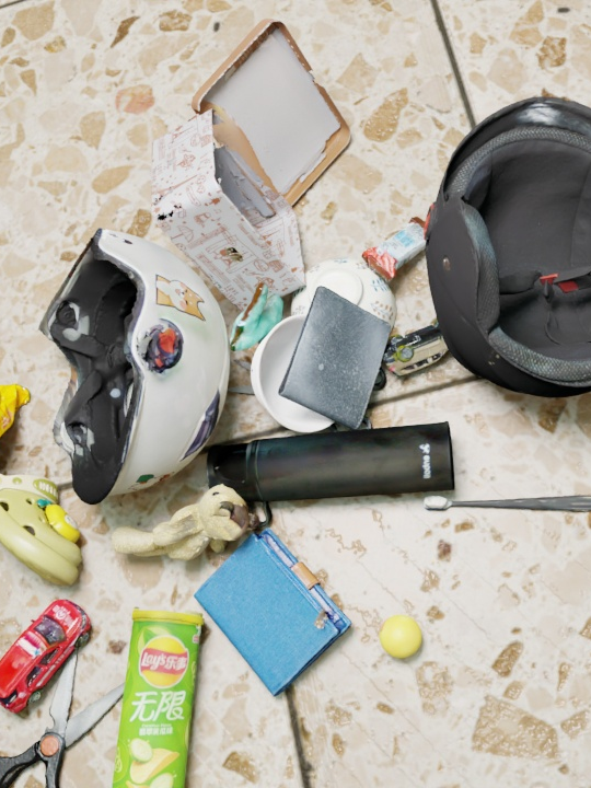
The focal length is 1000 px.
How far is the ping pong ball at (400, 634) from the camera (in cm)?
95.1
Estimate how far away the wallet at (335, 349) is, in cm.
100.4
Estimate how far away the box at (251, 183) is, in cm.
105.7
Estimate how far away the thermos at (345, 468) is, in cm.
100.8
